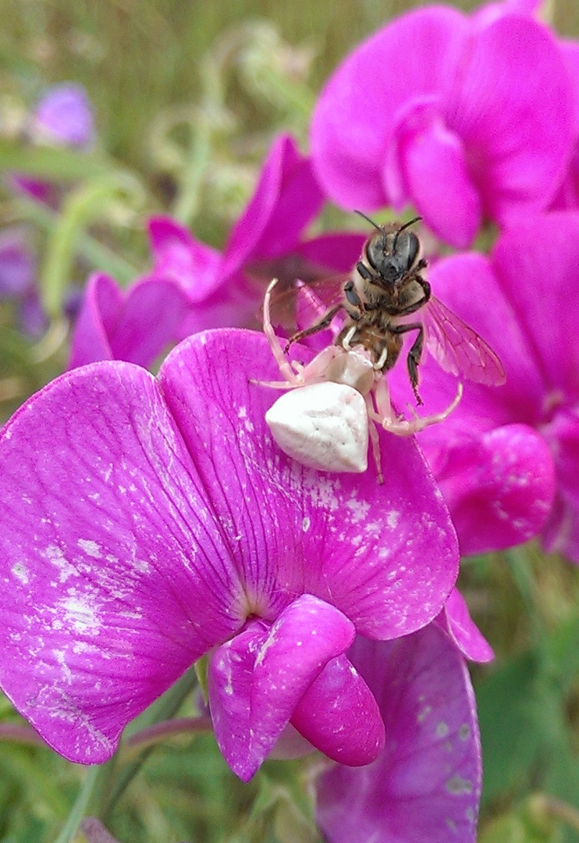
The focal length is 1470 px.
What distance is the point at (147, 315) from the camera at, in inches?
Approximately 4.6 inches
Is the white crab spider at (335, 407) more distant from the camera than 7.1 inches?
No
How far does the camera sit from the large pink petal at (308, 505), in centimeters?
Approximately 9.2 centimeters
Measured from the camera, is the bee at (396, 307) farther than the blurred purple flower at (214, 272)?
No
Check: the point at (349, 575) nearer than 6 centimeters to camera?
No
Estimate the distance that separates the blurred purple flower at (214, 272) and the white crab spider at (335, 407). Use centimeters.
Approximately 4.9 centimeters
